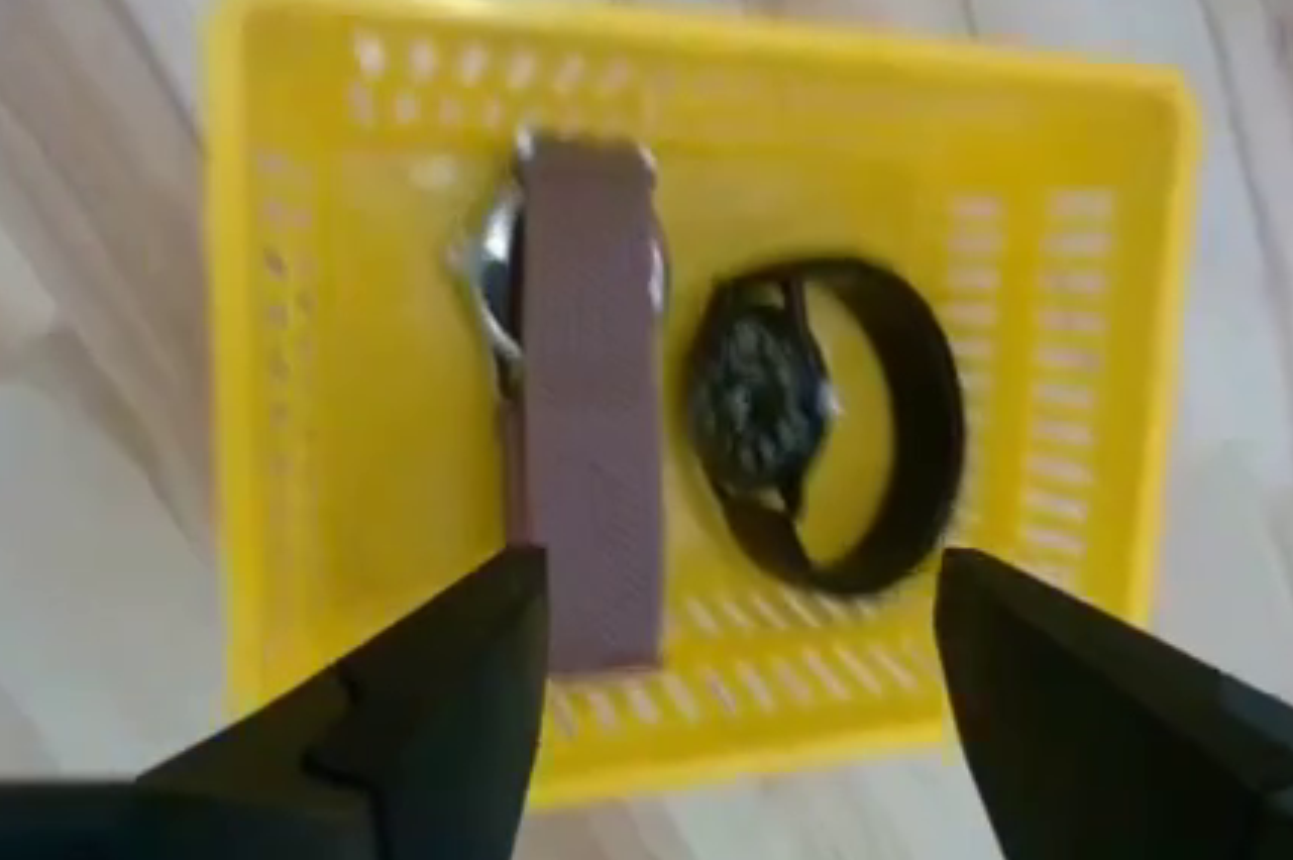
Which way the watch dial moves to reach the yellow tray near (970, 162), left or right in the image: right.
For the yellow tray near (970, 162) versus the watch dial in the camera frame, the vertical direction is up.
